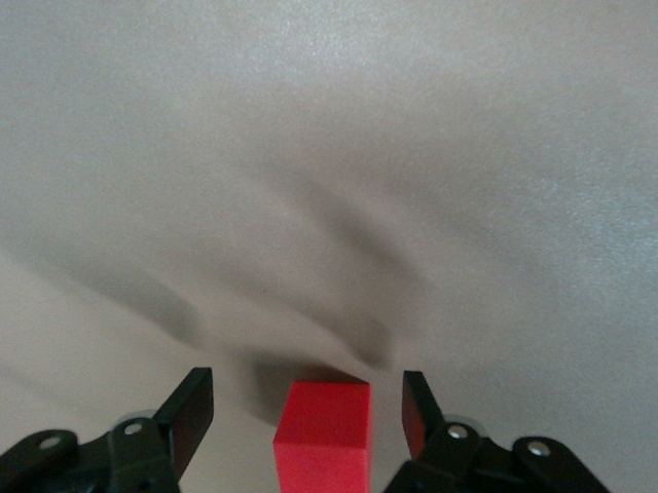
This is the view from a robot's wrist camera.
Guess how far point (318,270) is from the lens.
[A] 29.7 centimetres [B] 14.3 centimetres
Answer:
[B] 14.3 centimetres
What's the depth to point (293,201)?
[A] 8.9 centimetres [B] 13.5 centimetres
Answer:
[B] 13.5 centimetres
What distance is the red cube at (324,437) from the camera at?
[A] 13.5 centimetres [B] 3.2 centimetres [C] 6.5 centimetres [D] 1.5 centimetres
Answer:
[A] 13.5 centimetres
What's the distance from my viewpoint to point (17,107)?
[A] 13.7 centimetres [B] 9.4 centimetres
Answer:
[A] 13.7 centimetres
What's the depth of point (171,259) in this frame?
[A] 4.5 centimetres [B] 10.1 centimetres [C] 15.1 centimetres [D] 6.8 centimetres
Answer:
[C] 15.1 centimetres
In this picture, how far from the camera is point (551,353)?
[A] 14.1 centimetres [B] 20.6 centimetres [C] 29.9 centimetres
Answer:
[A] 14.1 centimetres
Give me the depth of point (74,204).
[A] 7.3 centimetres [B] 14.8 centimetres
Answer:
[B] 14.8 centimetres
